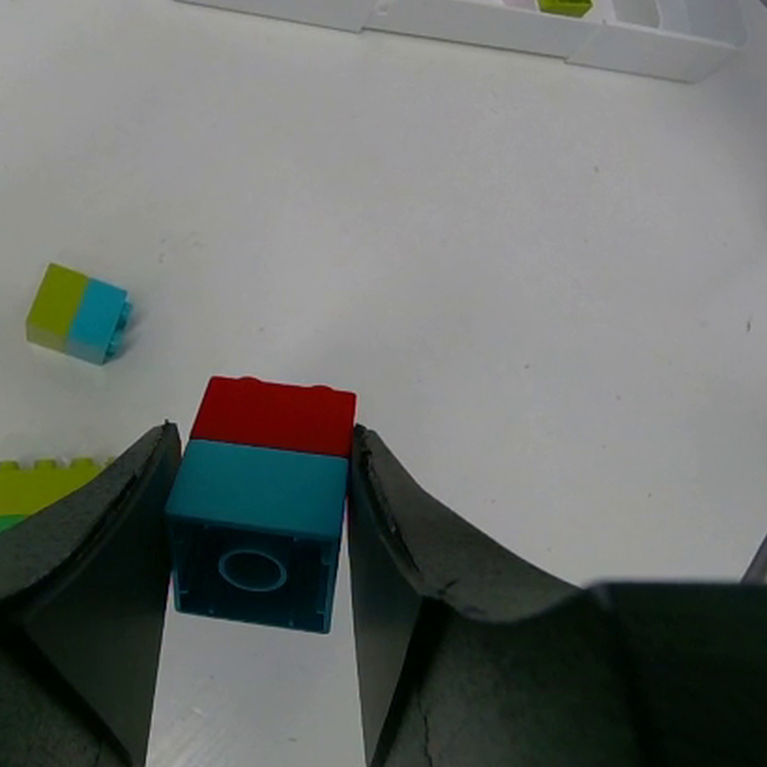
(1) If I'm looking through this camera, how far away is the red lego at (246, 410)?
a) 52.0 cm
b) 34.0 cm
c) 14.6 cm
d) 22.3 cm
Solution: c)
